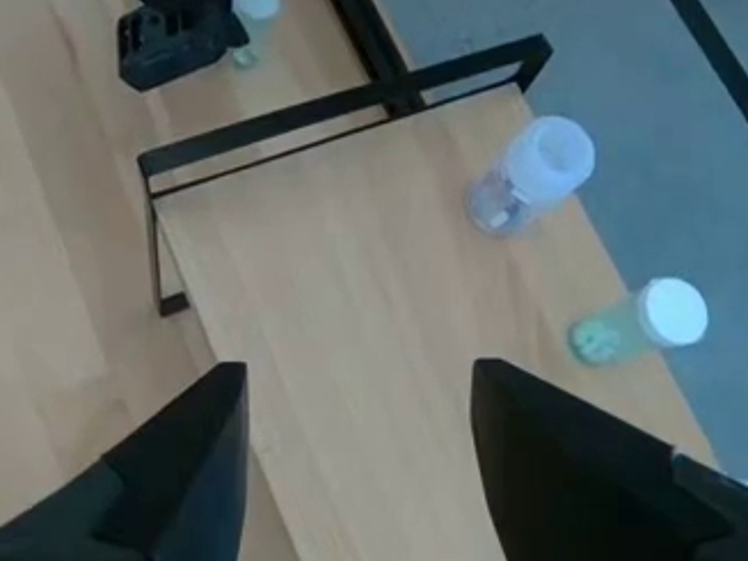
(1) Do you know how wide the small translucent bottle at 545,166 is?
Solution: About 2.9 cm.
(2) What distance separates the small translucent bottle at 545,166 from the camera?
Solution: About 29.9 cm.
